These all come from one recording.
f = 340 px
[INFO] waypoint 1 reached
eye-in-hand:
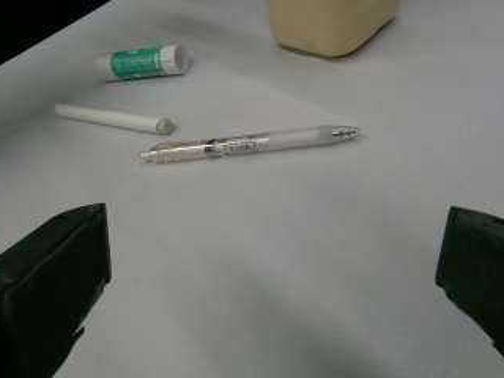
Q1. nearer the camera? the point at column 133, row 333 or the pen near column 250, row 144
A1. the point at column 133, row 333

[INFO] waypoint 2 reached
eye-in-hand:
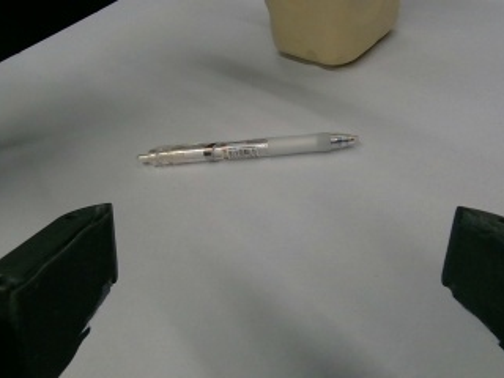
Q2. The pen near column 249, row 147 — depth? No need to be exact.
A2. 218 mm

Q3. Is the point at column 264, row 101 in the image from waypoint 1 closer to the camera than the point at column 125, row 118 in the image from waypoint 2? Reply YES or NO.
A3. YES

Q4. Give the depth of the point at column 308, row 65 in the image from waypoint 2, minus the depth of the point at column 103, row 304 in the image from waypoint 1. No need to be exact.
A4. 91 mm

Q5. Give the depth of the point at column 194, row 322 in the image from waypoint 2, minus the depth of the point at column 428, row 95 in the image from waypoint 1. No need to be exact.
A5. -48 mm

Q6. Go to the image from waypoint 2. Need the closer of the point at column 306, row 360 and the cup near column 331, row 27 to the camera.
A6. the point at column 306, row 360

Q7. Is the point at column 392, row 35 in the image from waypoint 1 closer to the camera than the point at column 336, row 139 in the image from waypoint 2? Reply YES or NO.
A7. NO

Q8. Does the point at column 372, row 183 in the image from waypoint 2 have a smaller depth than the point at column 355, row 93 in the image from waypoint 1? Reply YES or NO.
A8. YES

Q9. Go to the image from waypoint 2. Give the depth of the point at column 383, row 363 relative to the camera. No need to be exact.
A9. 132 mm

